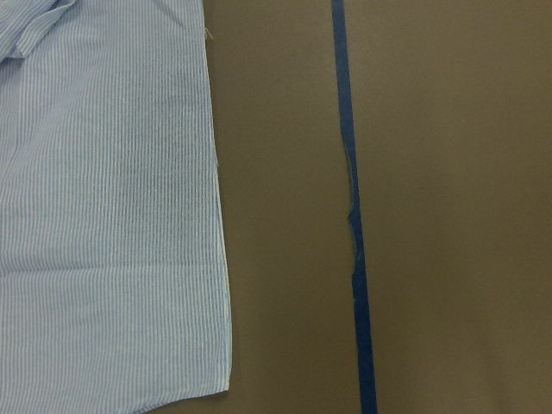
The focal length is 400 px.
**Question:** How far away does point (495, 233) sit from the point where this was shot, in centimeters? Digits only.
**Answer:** 27.2

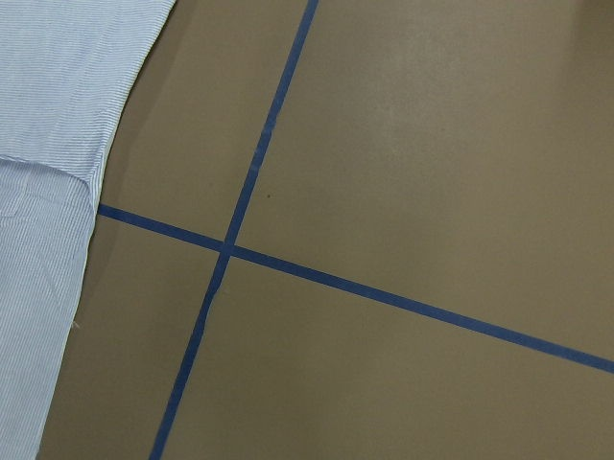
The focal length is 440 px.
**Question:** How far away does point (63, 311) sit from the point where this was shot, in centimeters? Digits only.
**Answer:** 39.0

